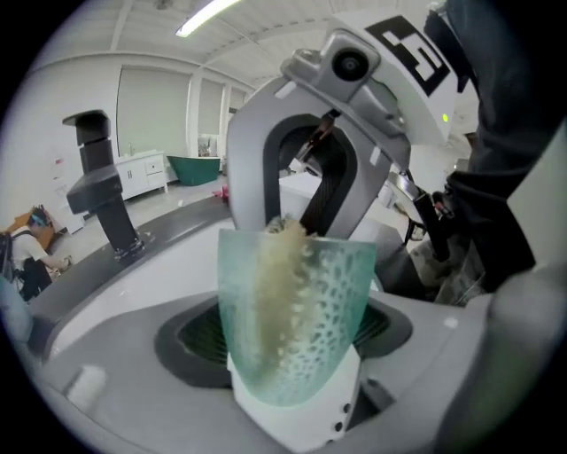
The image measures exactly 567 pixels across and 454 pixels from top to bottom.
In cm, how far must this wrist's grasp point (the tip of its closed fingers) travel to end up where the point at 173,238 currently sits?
20.5

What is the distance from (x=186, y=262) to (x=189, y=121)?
3.785 m

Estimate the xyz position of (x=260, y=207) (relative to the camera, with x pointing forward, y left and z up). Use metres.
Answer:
(0.060, 0.012, 0.009)

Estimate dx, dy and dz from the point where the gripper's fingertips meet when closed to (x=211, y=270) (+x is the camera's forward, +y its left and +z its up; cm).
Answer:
(5.9, 11.4, -0.9)

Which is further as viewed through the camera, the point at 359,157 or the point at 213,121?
the point at 213,121

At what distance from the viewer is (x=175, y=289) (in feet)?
0.433

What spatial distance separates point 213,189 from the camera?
2387 mm

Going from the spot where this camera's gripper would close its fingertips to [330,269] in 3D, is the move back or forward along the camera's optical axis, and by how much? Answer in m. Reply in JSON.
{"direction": "back", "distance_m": 0.063}

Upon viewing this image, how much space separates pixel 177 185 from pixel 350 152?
132.37 inches

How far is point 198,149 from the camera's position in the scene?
8.929 feet

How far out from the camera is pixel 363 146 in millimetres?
63

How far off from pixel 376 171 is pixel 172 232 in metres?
0.279

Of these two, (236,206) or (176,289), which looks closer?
(236,206)

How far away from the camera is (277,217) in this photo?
0.062 meters

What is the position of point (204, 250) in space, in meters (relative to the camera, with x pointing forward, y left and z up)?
(0.193, 0.132, -0.040)

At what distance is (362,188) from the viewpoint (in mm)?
67

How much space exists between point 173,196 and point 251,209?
2738 mm

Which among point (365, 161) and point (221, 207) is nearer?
point (365, 161)

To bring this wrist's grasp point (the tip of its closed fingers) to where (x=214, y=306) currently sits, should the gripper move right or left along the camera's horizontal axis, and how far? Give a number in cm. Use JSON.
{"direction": "left", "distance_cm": 4.5}

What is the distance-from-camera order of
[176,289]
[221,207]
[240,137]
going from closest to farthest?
[240,137], [176,289], [221,207]

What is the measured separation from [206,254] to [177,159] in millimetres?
2988

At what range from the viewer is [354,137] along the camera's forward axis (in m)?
0.061

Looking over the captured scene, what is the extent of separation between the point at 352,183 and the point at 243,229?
6.1cm

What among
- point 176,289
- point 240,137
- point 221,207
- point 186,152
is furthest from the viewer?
point 186,152

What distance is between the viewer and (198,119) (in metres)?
2.385

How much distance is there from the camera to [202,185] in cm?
251.1

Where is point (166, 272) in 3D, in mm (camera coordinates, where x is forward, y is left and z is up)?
(144, 167, -66)
